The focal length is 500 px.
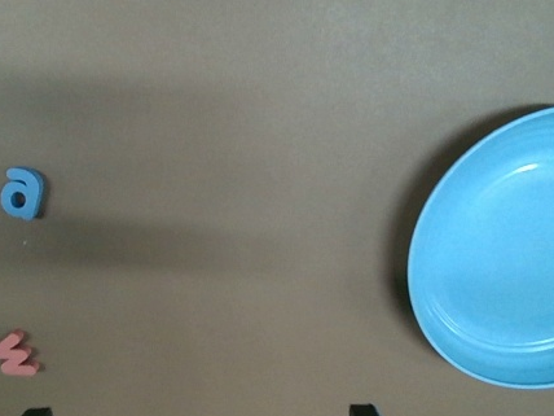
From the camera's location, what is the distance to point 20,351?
34.3 centimetres

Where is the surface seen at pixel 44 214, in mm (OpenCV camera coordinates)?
(-158, 4, 327)

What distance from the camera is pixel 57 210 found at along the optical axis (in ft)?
1.074

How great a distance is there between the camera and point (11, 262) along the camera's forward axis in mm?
334

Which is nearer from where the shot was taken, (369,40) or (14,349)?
(369,40)

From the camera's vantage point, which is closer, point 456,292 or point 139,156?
point 139,156

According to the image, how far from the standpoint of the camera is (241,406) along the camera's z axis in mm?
379

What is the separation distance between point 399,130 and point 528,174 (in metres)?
0.093

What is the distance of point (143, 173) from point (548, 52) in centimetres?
26.8

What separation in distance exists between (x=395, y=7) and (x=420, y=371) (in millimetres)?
257

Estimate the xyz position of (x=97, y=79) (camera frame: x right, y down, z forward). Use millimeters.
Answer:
(-113, -80, 309)

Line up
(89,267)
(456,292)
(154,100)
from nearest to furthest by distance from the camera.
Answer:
(154,100), (89,267), (456,292)

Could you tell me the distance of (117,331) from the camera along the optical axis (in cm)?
35.4

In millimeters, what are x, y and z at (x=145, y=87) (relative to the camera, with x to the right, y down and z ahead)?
(-83, -76, 313)

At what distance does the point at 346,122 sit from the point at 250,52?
0.075 m

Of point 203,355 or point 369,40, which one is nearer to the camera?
point 369,40

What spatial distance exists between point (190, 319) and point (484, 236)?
0.700ft

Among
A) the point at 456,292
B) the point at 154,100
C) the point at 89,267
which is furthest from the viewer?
the point at 456,292

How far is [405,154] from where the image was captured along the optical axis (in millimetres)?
339

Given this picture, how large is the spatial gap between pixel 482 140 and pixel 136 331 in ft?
0.863

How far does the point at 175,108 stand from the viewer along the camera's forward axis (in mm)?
318

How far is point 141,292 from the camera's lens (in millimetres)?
348

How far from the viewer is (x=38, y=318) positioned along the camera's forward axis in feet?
1.134
